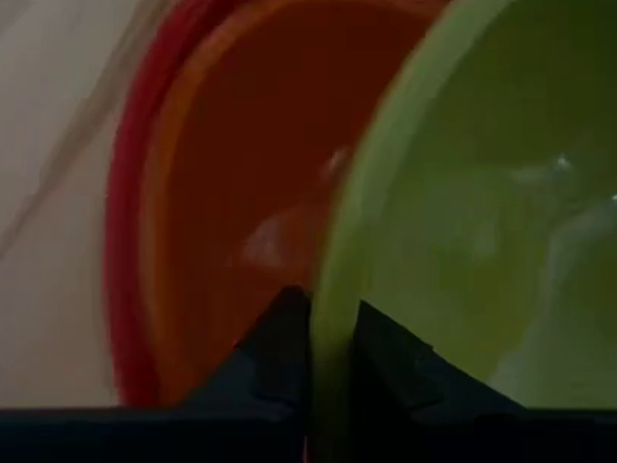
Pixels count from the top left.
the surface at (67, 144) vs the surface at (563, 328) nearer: The surface at (563, 328)
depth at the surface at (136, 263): 11.5 cm
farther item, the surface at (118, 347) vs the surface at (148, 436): The surface at (118, 347)
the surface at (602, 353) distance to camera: 14.9 cm
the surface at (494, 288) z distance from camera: 13.7 cm
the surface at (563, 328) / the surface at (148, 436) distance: 14.1 cm
